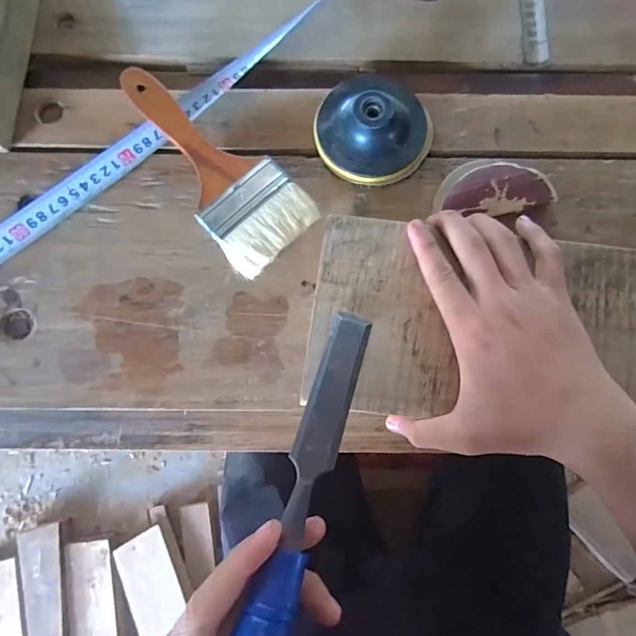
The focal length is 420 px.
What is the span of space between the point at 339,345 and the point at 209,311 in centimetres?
12.0

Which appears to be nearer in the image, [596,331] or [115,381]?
[596,331]

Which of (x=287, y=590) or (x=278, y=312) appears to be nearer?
(x=287, y=590)

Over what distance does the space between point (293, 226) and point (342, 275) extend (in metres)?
0.07

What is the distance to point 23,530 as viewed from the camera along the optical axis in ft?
3.97

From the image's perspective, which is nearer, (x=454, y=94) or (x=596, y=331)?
(x=596, y=331)

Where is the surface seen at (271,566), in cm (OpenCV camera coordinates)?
(-2.0, 11.2, 19.9)

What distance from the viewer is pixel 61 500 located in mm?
1223

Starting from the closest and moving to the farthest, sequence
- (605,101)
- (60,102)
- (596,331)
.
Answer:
(596,331), (605,101), (60,102)

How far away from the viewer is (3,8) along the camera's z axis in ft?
1.11

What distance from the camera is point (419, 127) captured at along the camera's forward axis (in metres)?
0.32

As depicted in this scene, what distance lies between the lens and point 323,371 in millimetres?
251

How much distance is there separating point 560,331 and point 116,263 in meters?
0.32

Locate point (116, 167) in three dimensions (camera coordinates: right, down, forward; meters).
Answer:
(-0.159, -0.122, 0.346)

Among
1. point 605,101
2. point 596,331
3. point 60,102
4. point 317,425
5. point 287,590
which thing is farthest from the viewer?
point 60,102

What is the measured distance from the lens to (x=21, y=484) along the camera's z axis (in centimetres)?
122.9

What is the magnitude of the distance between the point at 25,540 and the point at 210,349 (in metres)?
1.17

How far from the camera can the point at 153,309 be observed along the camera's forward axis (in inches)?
13.02

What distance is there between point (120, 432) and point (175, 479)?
0.94 metres

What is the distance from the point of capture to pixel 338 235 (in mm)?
284

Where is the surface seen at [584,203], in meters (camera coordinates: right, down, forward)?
(0.217, -0.093, 0.312)

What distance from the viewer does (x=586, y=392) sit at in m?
0.22

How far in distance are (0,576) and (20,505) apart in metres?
0.17
